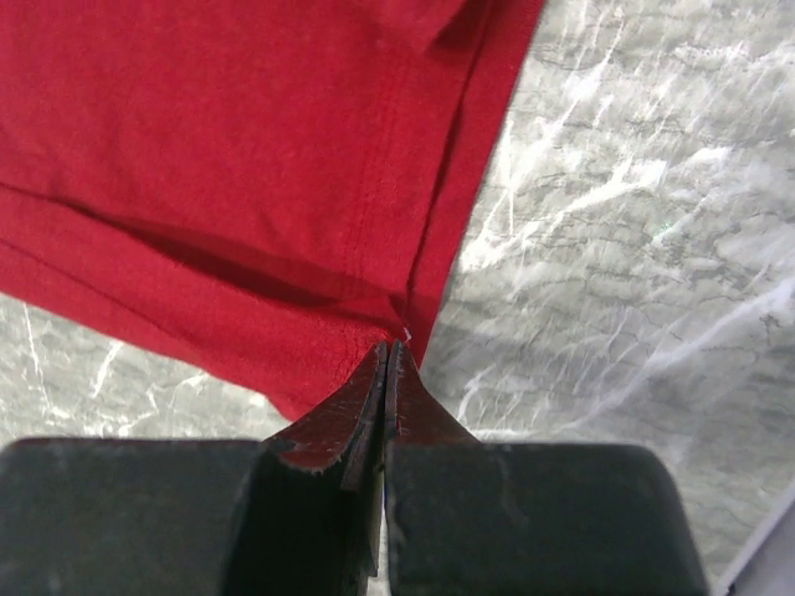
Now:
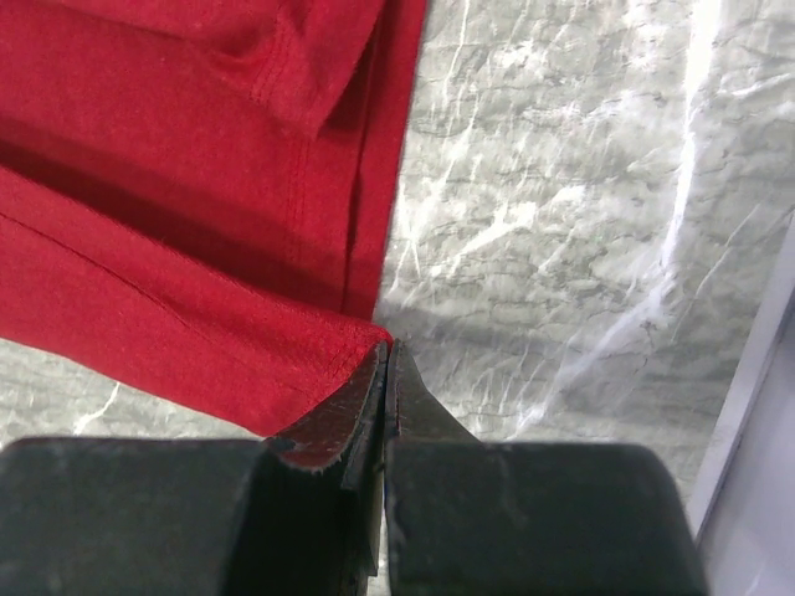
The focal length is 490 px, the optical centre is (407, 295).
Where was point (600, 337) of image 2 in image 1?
[709, 325]
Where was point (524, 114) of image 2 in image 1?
[676, 52]
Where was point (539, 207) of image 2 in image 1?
[670, 168]
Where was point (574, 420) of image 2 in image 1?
[657, 412]
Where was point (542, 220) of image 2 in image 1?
[669, 183]
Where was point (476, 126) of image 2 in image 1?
[613, 60]
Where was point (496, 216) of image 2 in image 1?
[615, 172]
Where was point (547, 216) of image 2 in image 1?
[676, 179]
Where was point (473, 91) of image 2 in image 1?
[619, 16]
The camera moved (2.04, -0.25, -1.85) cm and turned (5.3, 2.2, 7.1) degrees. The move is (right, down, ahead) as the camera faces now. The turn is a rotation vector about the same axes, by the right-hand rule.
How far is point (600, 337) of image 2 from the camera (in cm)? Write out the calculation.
Match in image 1: (709, 325)
Lens distortion: small
Corrected for the turn = (709, 325) rotated by (-5.3, -2.2, -7.1) degrees = (690, 334)
Parallax in x = 690 - 600 = 90 px
Pixels from centre = 690 - 407 = 283 px
Depth = (focal length × move right - pixels from centre × move ahead) / parallax = (490 × 2.04 - 283 × (-1.85)) / 90 = (999.6 - (-523.55)) / 90 = 1523.15 / 90 = 16.9 cm
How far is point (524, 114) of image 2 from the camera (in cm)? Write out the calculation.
Match in image 1: (676, 52)
Lens distortion: small
Corrected for the turn = (676, 52) rotated by (-5.3, -2.2, -7.1) degrees = (614, 82)
Parallax in x = 614 - 524 = 90 px
Pixels from centre = 614 - 407 = 207 px
Depth = (focal length × move right - pixels from centre × move ahead) / parallax = (490 × 2.04 - 207 × (-1.85)) / 90 = (999.6 - (-382.95)) / 90 = 1382.55 / 90 = 15.4 cm
